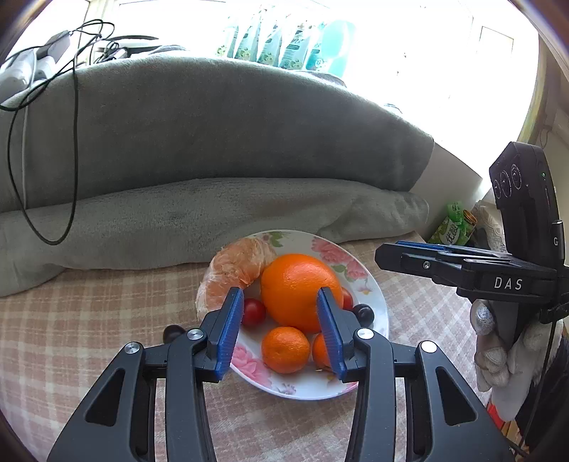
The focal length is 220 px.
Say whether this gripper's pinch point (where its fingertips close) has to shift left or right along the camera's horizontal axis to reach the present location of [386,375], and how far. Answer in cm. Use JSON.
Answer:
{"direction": "right", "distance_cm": 3.3}

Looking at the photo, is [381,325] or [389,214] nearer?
[381,325]

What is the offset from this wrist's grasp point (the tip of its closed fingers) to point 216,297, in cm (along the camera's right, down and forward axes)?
(-4.6, 1.1, 2.1)

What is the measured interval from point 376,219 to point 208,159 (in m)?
0.253

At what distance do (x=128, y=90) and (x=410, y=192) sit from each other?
1.578 feet

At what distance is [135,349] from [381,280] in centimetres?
29.7

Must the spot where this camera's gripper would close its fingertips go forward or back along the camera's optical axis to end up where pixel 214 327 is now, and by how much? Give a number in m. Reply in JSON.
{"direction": "back", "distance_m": 0.051}

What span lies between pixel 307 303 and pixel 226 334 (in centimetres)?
9.0

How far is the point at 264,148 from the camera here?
22.2 cm

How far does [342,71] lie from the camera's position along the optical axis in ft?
1.464

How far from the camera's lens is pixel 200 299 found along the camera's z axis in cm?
14.5

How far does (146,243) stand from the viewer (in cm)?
18.2

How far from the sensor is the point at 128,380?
4.6cm

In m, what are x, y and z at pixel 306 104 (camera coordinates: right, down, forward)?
(0.029, -0.138, 0.201)

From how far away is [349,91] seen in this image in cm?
21.1

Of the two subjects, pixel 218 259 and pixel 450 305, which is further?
pixel 450 305

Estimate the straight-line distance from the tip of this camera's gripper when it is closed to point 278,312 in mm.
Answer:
43

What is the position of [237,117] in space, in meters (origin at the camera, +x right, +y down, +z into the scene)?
(-0.041, -0.113, 0.186)

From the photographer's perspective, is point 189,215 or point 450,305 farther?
point 450,305

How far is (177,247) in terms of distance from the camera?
199 mm

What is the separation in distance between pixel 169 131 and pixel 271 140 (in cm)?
10.7

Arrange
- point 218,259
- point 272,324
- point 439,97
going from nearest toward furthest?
1. point 218,259
2. point 272,324
3. point 439,97

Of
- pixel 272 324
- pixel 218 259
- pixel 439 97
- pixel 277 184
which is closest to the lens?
pixel 218 259

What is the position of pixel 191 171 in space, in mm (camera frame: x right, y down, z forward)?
(-91, -66, 208)

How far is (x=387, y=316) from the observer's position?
194 millimetres

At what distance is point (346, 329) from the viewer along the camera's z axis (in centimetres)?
7.7

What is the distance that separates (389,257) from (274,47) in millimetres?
601
